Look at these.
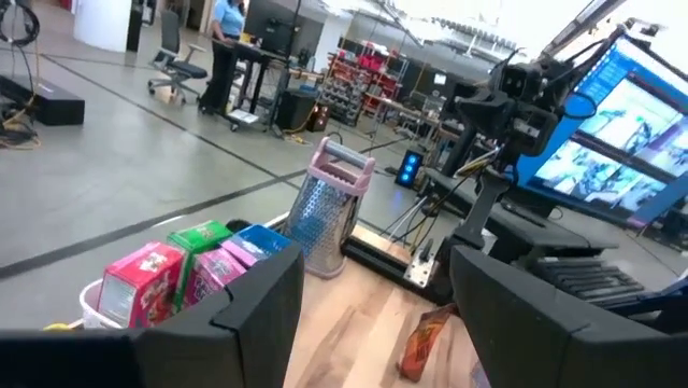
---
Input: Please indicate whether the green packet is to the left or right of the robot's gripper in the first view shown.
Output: left
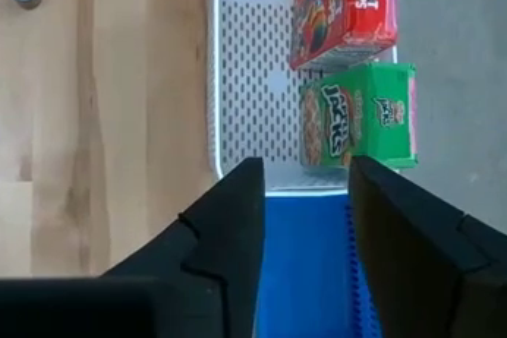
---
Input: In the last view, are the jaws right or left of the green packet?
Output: left
